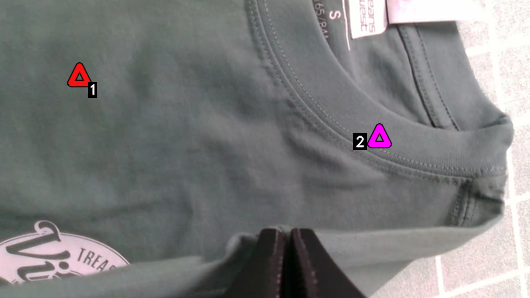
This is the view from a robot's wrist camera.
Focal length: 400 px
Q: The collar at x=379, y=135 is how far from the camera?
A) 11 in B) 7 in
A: B) 7 in
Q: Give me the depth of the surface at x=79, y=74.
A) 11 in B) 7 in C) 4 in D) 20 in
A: B) 7 in
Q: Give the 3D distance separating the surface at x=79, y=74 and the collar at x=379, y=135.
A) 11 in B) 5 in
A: B) 5 in
